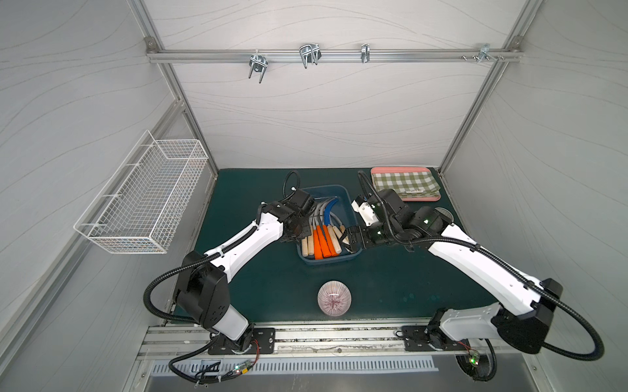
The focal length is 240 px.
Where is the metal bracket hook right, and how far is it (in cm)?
(484, 51), 78.0 cm
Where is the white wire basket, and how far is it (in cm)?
(140, 208), 69.2 cm
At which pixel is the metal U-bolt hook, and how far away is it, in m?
(309, 53), 0.784 m
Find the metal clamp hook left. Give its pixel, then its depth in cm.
(257, 62), 81.1 cm
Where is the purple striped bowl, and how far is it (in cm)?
(334, 298), 82.4 cm
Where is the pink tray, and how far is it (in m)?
(375, 171), 1.248 m
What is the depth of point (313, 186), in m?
1.073
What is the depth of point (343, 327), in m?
0.785
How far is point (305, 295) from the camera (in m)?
0.792
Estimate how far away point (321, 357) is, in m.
0.728
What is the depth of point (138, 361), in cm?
71.9
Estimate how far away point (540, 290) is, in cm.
41.1
